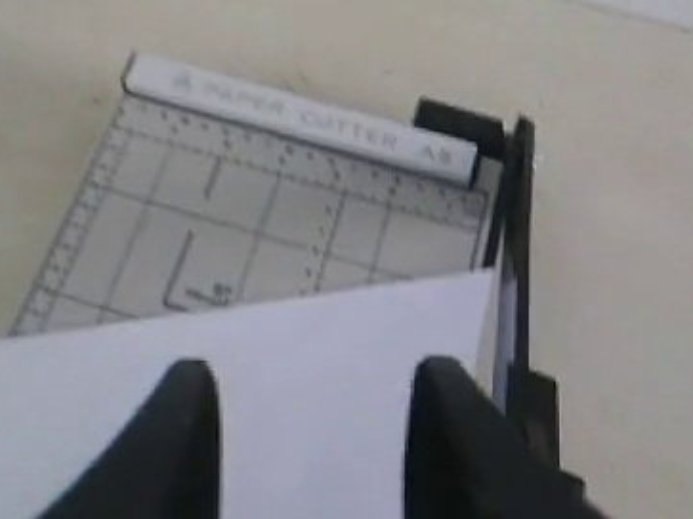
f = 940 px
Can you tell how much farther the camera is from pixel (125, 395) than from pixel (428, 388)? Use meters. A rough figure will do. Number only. 0.26
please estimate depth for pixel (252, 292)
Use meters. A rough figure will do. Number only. 0.39
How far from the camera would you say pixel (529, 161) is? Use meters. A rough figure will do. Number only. 0.42
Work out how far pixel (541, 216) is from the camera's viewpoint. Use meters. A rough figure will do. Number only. 0.45
